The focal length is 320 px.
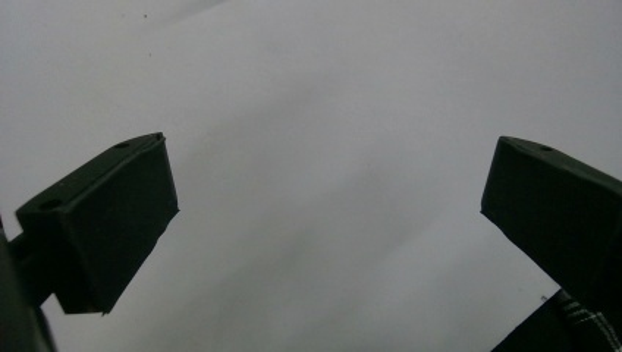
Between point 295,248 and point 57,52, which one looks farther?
point 57,52

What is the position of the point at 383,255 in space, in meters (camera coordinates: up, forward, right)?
(-0.039, 0.157, 0.036)

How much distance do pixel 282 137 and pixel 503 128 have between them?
130mm

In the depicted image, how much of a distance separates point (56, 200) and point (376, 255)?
13.1 cm

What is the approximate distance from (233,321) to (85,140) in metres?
0.130

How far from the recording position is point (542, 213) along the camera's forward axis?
0.239 feet

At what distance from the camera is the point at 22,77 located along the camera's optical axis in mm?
194

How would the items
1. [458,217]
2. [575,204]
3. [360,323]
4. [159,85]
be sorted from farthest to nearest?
[159,85] → [458,217] → [360,323] → [575,204]

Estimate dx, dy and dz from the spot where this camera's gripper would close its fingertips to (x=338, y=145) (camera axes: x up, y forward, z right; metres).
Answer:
(0.012, 0.073, 0.010)

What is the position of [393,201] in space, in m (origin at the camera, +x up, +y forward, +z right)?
(-0.013, 0.168, 0.043)

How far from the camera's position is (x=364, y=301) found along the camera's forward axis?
148 millimetres

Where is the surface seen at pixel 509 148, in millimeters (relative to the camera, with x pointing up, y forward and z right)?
(7, 80, 50)

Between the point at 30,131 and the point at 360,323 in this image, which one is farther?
the point at 30,131

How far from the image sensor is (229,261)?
0.154 m

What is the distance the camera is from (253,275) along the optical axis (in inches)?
5.99

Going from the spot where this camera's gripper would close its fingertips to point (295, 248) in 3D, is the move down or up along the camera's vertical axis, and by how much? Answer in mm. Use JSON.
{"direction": "down", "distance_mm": 40}

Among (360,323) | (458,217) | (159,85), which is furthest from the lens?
(159,85)

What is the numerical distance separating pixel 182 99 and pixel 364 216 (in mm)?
127

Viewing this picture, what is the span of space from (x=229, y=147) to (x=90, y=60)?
113 millimetres

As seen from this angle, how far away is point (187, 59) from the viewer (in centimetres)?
20.3

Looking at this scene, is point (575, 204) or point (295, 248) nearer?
point (575, 204)

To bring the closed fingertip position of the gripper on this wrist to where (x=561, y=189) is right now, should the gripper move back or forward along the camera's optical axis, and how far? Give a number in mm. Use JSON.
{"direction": "back", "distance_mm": 40}

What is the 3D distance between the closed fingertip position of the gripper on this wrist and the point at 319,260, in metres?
0.066

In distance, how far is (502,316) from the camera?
0.146m

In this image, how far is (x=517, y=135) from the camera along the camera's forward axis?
0.185 metres

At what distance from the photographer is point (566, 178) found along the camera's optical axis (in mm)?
66

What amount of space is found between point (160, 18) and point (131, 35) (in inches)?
0.92
